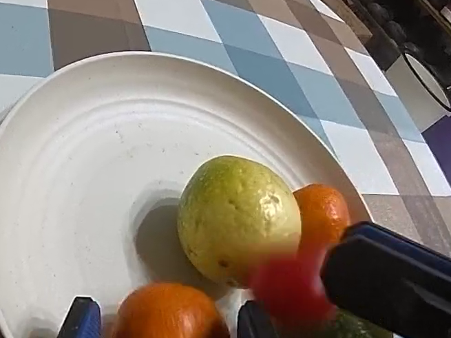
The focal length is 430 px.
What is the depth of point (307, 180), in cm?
23.4
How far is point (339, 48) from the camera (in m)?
0.411
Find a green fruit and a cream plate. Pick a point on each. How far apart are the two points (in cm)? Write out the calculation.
Green fruit: at (237, 212), depth ≈ 14.7 cm
Cream plate: at (87, 169), depth ≈ 17.7 cm
Difference across the image ≈ 6.1 cm
Depth difference = 17.7 − 14.7 = 3.0 cm
Distance = √(difference across the image² + depth difference²) = √(6.1² + 3.0²) = 6.8 cm
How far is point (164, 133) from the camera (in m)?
0.208
